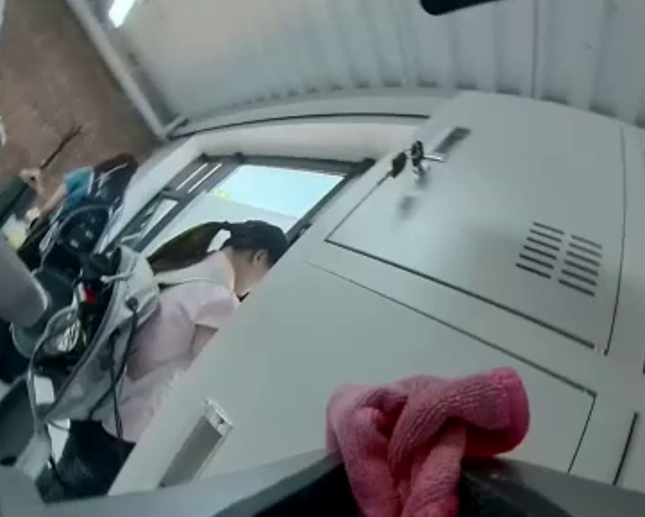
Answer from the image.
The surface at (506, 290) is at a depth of 0.169 m.
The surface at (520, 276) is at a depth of 0.172 m.
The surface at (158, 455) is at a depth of 0.190 m.
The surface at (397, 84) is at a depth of 1.615 m.
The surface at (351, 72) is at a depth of 1.774 m.
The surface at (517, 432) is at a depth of 0.060 m.
